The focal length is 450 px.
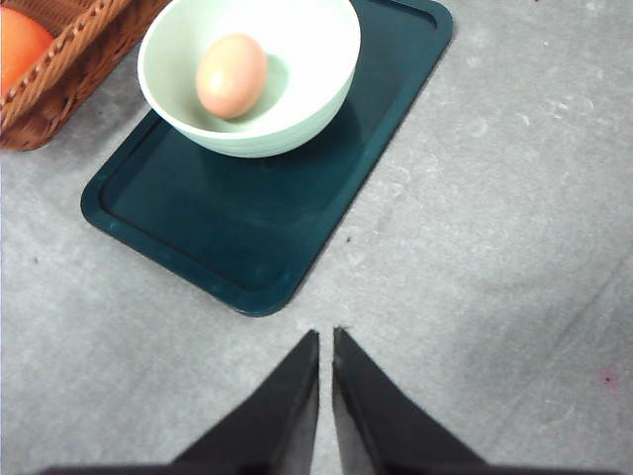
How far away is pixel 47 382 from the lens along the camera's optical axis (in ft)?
0.861

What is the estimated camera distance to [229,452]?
0.227 feet

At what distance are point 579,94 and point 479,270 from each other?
14.8 cm

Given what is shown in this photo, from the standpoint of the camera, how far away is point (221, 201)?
0.296 m

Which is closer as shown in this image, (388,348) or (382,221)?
(388,348)

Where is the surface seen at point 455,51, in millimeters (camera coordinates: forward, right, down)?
(329, 95, -135)

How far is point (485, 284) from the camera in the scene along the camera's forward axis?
0.261 metres

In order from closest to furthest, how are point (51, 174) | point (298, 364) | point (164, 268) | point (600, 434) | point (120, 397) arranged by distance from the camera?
1. point (298, 364)
2. point (600, 434)
3. point (120, 397)
4. point (164, 268)
5. point (51, 174)

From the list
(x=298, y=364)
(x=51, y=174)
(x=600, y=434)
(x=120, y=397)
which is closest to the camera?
(x=298, y=364)

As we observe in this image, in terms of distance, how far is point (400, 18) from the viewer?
34.1 cm

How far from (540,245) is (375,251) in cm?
9.7

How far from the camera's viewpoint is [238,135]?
252 millimetres

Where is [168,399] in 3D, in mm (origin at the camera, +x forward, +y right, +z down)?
(252, -88, 92)

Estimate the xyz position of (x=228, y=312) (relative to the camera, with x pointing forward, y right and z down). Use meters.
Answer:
(0.269, -0.058, 0.046)

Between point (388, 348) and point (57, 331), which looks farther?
point (57, 331)

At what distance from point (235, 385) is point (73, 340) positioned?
10.5 centimetres

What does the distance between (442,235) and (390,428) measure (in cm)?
21.2

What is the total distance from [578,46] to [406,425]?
13.38 inches

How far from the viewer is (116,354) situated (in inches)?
10.44

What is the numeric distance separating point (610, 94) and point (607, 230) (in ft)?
0.333

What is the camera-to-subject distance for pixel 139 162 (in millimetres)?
313

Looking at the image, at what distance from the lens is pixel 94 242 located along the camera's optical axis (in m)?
0.295

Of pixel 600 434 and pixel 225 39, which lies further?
pixel 225 39
